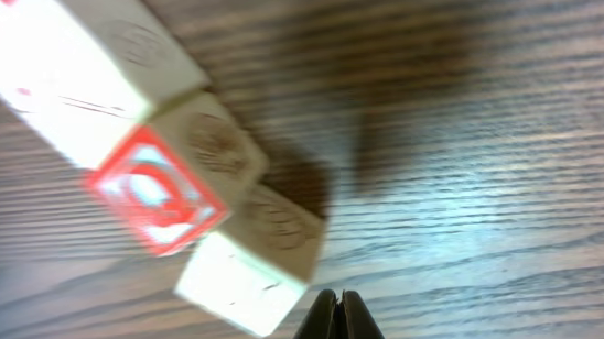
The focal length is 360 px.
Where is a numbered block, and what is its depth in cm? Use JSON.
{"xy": [248, 273], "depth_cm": 9.6}
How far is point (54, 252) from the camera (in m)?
0.154
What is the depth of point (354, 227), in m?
0.122
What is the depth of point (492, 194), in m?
0.108
